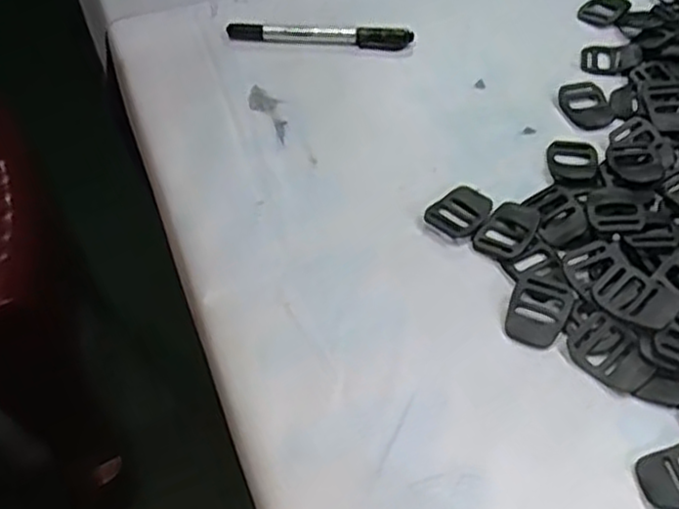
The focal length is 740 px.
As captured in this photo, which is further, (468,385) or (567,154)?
(567,154)

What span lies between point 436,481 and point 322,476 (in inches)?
1.96

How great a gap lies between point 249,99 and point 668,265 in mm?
283

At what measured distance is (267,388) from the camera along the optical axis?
357mm

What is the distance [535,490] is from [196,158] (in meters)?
0.28

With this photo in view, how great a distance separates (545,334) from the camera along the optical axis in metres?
0.37

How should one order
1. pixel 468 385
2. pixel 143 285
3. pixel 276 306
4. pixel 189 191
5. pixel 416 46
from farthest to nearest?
1. pixel 143 285
2. pixel 416 46
3. pixel 189 191
4. pixel 276 306
5. pixel 468 385

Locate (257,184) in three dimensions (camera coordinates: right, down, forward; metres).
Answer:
(-0.050, -0.042, 0.445)

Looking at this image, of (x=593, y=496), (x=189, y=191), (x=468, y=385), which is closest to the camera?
(x=593, y=496)

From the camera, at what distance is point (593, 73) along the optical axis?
50.7 centimetres

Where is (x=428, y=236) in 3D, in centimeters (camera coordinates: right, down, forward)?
(5.0, -1.0, 41.6)

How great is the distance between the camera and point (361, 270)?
398mm

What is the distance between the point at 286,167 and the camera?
1.486 feet

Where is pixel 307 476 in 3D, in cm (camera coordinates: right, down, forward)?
(-1.4, 9.8, 32.5)

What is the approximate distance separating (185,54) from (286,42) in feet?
0.24

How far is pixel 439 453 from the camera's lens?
330mm

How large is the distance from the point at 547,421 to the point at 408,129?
213 mm

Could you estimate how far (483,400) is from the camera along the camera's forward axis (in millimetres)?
346

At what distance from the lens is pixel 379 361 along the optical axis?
1.196 feet

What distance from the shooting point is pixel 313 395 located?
13.91 inches

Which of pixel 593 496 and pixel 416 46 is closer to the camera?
pixel 593 496

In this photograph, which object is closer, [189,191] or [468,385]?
[468,385]

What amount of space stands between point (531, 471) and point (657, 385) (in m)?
0.07
